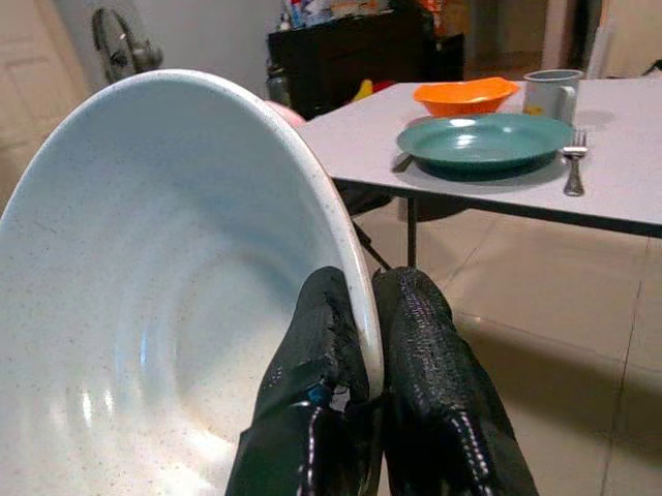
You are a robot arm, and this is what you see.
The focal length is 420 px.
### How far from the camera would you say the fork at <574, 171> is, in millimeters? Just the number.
530

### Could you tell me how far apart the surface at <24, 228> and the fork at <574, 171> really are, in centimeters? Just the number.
57.3

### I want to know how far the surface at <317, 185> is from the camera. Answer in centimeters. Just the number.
7.8

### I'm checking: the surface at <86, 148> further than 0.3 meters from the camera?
no

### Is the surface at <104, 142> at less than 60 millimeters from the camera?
no

